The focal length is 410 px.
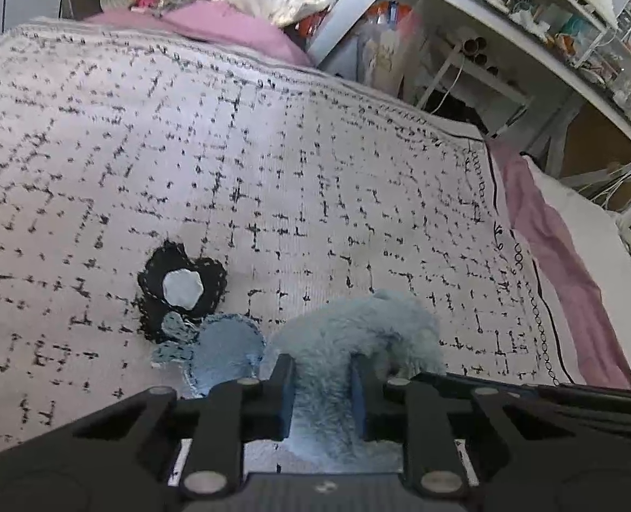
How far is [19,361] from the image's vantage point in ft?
0.653

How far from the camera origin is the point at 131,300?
256 millimetres

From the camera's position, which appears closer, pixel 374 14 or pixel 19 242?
pixel 19 242

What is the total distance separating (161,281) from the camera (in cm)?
25.4

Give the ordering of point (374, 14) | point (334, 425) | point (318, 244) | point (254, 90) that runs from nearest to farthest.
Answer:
point (334, 425)
point (318, 244)
point (254, 90)
point (374, 14)

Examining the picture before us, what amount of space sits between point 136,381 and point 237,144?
26.4 cm

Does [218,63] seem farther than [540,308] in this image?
Yes

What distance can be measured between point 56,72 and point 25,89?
0.154 ft

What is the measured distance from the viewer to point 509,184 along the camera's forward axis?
0.605 metres

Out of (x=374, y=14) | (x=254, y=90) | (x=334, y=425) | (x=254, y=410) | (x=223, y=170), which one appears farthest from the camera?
(x=374, y=14)

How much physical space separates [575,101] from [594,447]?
4.753ft

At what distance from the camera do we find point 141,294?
26.0 centimetres

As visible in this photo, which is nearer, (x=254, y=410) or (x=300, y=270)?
(x=254, y=410)

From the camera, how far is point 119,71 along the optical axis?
39.8cm

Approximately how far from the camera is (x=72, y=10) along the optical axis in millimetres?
505

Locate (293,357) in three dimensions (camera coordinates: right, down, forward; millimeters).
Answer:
(-8, 38, 148)

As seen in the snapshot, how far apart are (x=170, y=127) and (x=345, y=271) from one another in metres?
0.230

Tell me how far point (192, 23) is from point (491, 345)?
2.044 feet

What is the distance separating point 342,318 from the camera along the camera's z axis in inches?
6.33

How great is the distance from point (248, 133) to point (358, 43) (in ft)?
2.097

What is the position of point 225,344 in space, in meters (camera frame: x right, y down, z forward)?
(-0.055, 0.054, 0.239)

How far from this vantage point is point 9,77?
325 millimetres

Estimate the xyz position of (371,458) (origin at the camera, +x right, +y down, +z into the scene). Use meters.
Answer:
(0.022, 0.080, 0.145)
